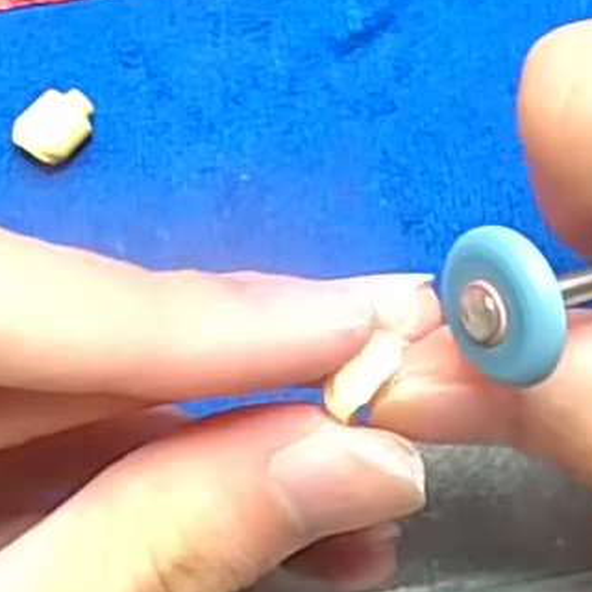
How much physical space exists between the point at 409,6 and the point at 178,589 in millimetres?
121

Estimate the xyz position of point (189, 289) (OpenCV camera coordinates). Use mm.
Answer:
(-11, -1, 111)

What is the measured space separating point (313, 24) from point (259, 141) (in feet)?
0.08

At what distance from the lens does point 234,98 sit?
19.5 cm

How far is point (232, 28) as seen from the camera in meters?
0.20

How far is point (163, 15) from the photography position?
19.7cm

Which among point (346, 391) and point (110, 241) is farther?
point (110, 241)

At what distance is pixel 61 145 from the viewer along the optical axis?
0.608 feet

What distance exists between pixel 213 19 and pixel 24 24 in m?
0.04

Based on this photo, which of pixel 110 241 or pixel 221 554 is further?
pixel 110 241

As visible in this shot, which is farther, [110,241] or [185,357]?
[110,241]

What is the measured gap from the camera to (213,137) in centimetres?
19.4

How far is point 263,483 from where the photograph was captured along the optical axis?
119mm

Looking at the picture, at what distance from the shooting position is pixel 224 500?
11.9 centimetres

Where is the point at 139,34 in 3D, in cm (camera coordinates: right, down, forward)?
(-2.9, -4.8, 19.7)

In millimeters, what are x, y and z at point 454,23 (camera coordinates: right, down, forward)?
(29, -50, 201)

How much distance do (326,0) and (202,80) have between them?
27 millimetres

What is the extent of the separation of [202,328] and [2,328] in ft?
0.06

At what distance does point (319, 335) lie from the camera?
110 millimetres

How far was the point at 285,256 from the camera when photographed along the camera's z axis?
192 millimetres

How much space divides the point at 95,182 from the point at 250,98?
0.03 m
